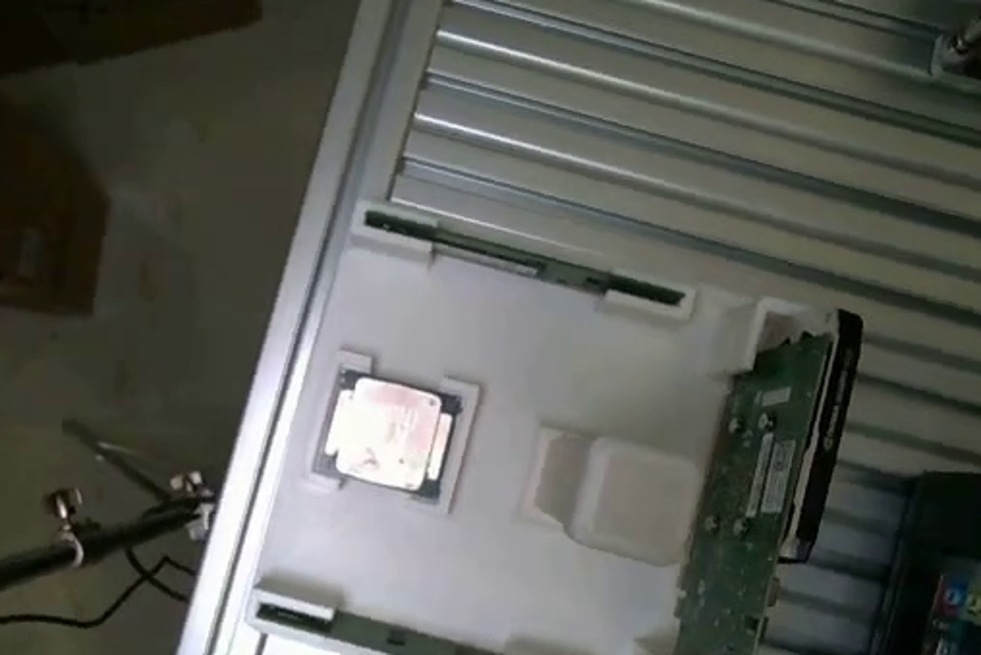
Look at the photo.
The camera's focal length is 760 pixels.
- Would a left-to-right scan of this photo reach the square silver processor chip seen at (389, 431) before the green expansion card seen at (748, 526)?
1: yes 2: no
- 1
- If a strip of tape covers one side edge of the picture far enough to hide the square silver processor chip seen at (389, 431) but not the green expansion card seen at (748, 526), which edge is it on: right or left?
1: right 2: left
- 2
